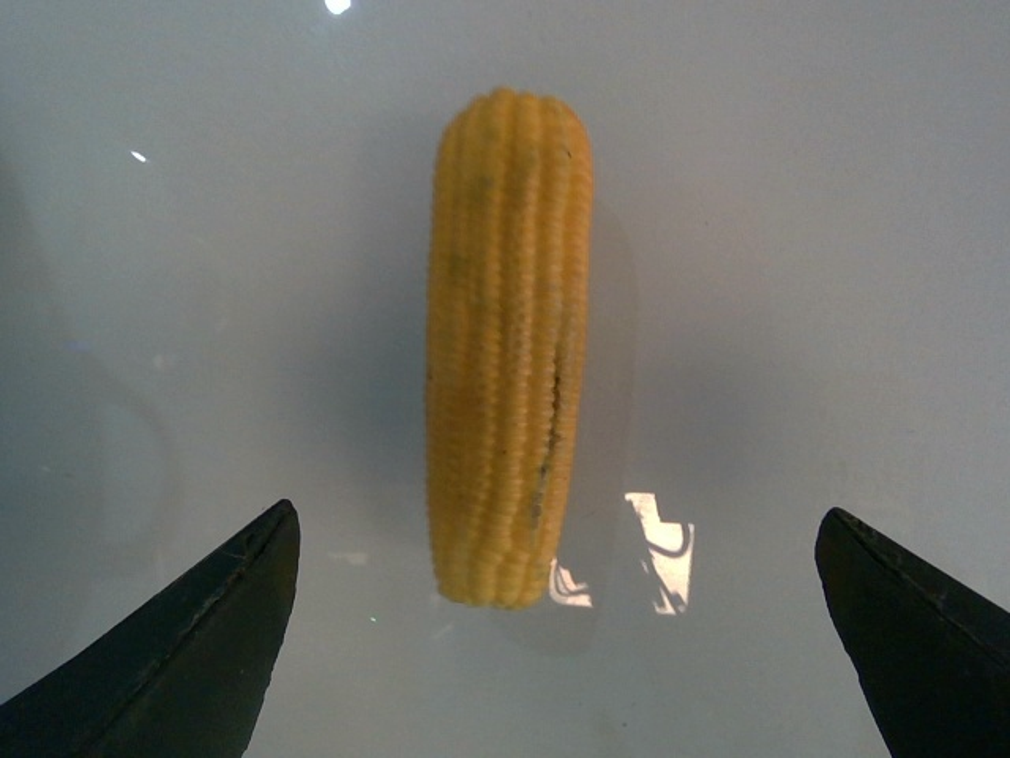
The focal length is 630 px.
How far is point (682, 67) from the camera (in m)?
0.218
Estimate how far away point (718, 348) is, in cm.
21.8
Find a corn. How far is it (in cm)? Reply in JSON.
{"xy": [513, 169], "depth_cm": 17.3}
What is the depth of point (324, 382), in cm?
23.3
